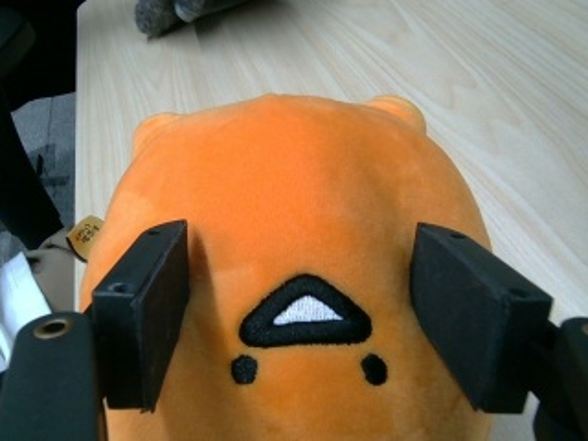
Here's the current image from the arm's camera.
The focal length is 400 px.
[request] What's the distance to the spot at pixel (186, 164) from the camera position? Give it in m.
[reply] Around 0.101 metres
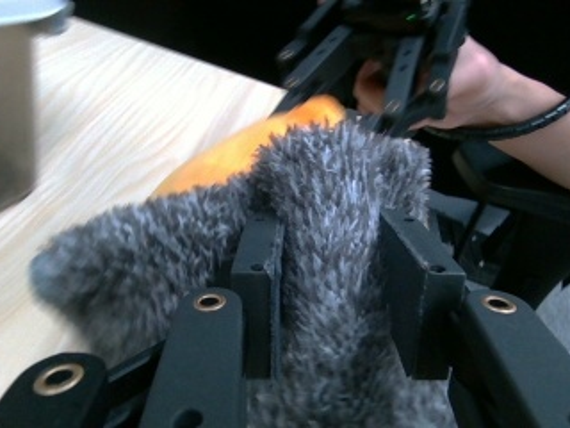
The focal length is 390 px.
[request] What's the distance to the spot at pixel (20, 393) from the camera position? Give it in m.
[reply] Around 0.053 metres
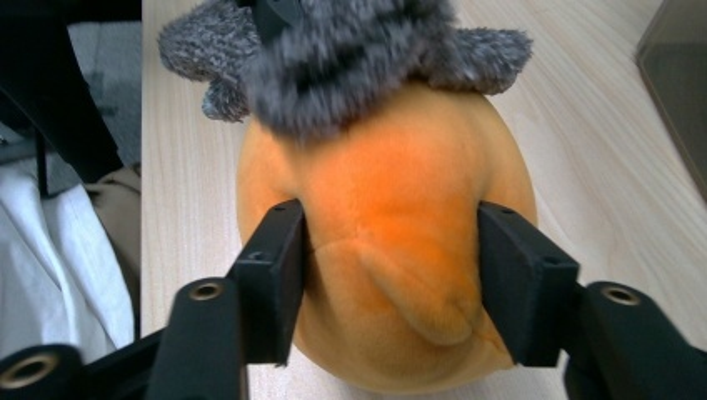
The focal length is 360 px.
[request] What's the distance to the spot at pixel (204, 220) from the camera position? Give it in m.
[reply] Around 0.214 metres
